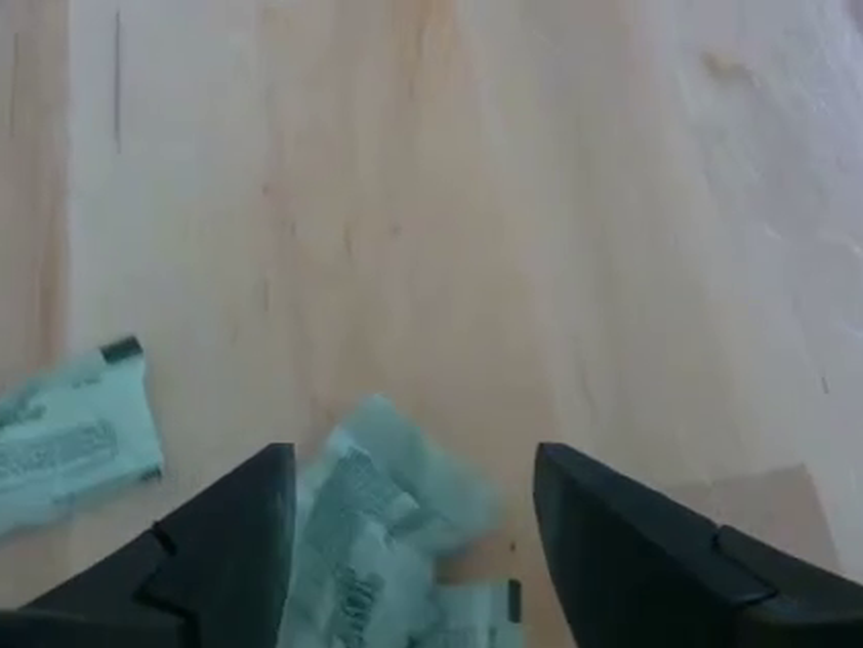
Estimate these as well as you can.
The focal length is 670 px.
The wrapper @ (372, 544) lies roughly 0.017 meters from the fingertips.
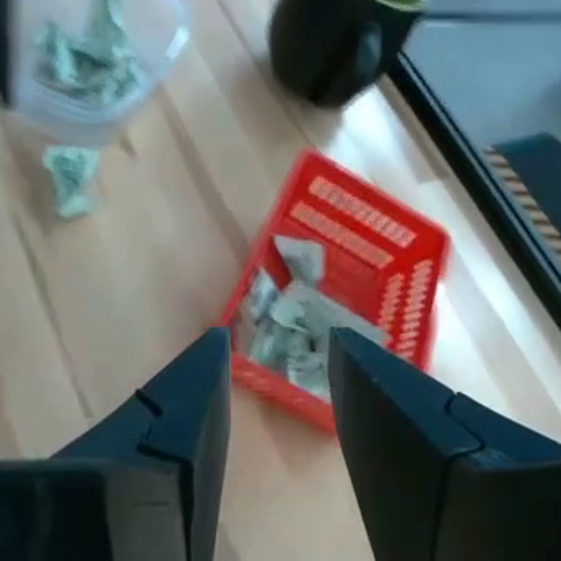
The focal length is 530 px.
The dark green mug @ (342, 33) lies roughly 0.321 meters from the fingertips.
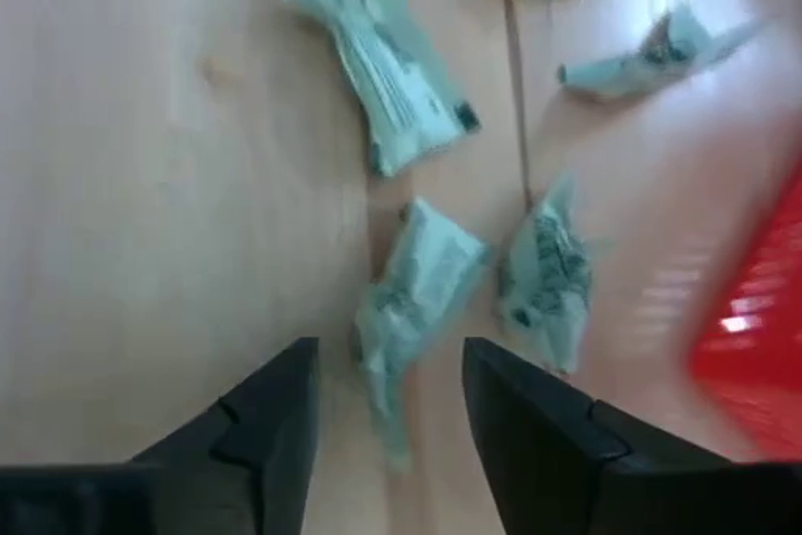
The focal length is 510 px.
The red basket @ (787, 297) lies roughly 0.097 meters from the fingertips.
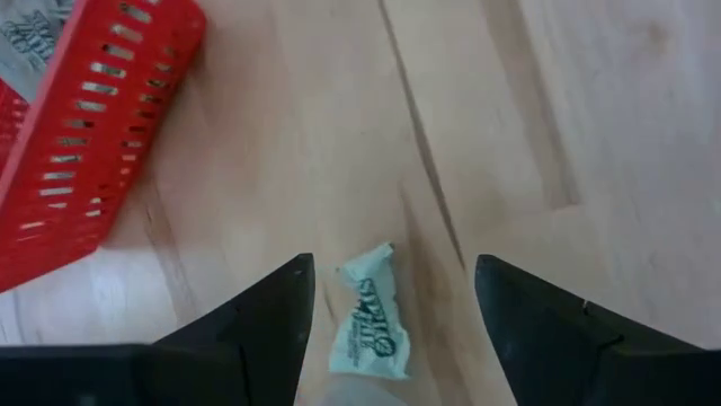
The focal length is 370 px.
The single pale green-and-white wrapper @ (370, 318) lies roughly 0.033 meters from the fingertips.
